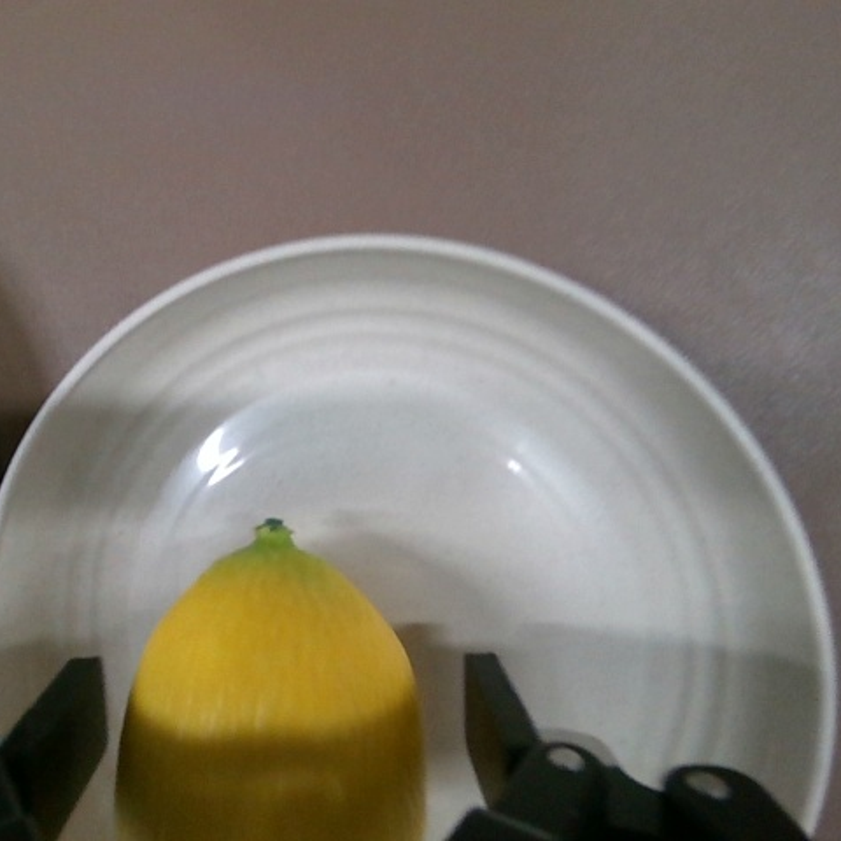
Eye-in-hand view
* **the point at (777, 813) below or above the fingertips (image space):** below
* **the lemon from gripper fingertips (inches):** 1.6
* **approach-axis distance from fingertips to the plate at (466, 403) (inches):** 0.4
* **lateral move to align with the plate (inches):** 1.8 to the right
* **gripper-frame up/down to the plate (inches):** 2.5 up
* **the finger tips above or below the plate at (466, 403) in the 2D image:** below
